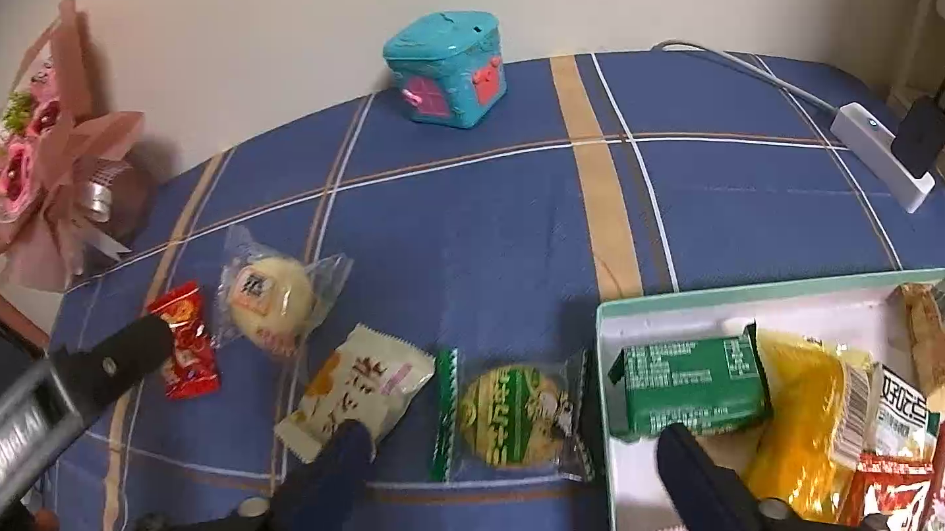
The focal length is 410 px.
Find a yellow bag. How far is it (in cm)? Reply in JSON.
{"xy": [806, 427], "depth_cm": 13.2}
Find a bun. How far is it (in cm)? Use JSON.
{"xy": [276, 299], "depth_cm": 21.6}
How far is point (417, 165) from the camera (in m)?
0.303
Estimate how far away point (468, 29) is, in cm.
25.8
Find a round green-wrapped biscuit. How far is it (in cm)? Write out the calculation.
Position in the image: (513, 417)
Opposite edges: (457, 417), (567, 417)
Size in pixels = 567 - 457 = 110 px
Real size ≈ 5.1 cm
Depth = focal length * real size / size in pixels = 410 * 5.1 / 110 = 19.0 cm
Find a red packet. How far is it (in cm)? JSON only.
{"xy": [186, 342], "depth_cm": 23.2}
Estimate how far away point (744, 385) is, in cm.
16.3
